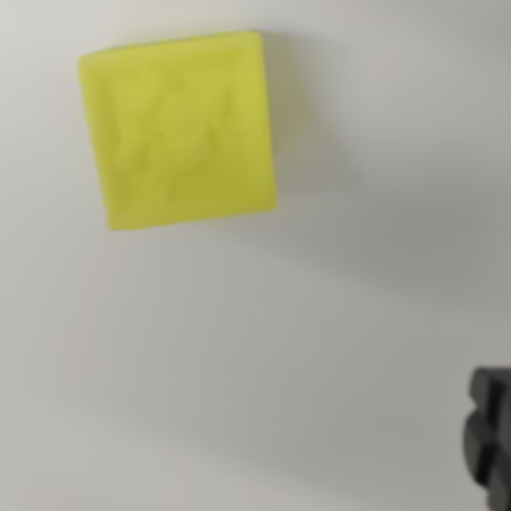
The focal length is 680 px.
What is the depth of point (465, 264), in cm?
27.0
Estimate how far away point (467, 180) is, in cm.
26.2
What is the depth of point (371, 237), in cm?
26.8
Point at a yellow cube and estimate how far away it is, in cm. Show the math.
Position in the image: (177, 114)
Edge pixels: (91, 143), (268, 118)
Size in pixels = √((268 - 91)² + (143 - 118)²) = 179 px
Physical size ≈ 5.4 cm
Depth = focal length × physical size / size in pixels = 680 × 5.4 / 179 = 20.5 cm
